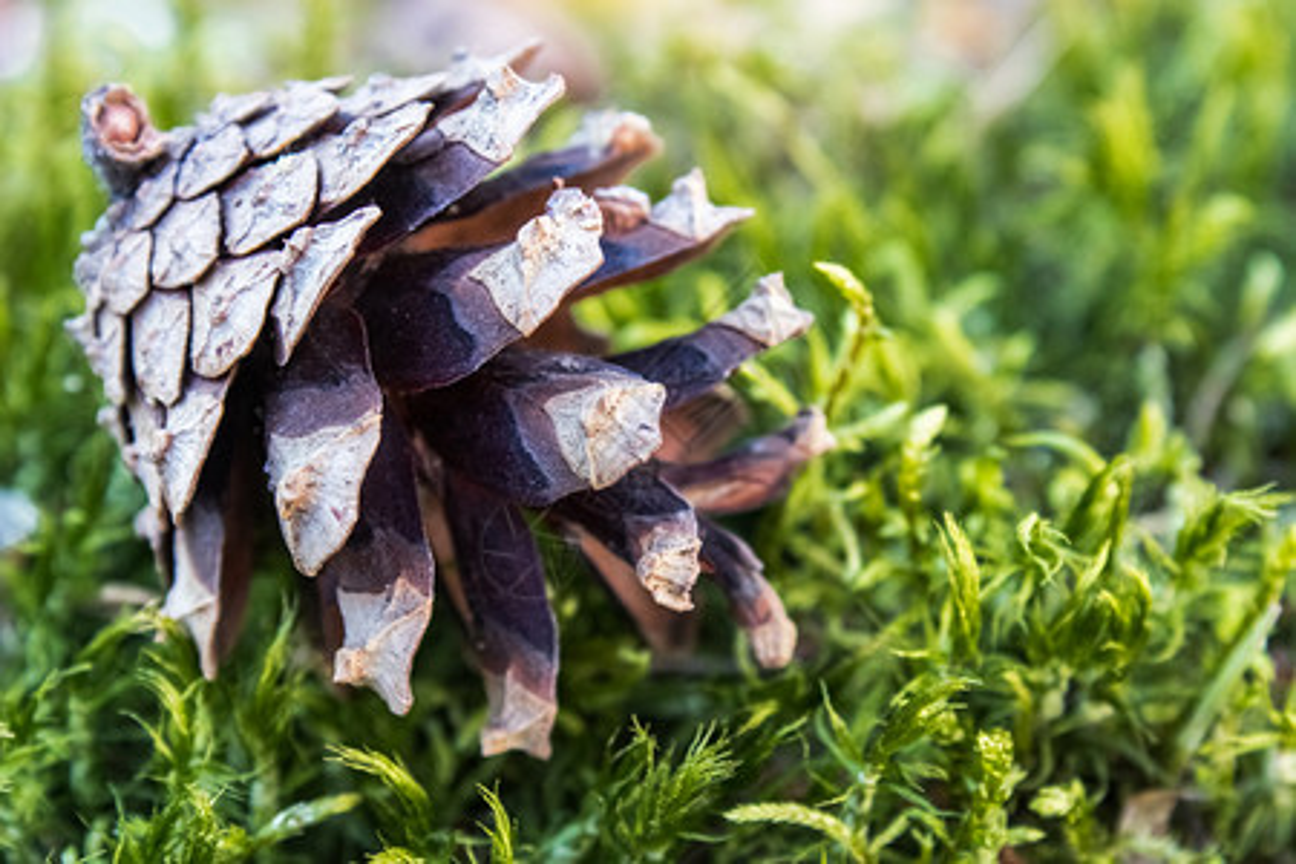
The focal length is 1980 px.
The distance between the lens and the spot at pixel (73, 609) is 125 millimeters.
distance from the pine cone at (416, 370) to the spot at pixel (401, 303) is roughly 4 millimeters
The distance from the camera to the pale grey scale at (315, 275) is 101 millimeters.
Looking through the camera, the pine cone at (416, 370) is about 106 millimeters away.
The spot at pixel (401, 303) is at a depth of 108 millimeters.
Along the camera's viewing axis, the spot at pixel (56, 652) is 122 millimeters out.
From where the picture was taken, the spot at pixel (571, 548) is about 114 millimeters away.
